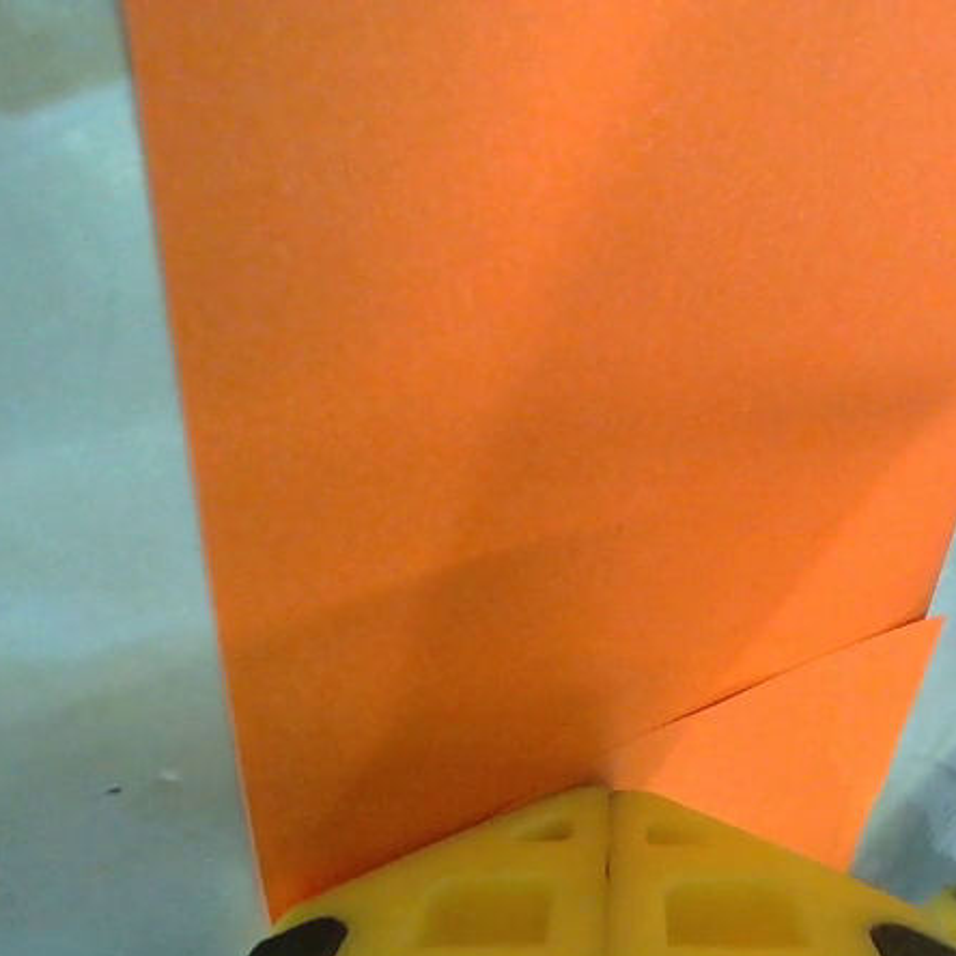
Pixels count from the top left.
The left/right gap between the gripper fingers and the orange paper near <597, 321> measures 1 millimetre left.
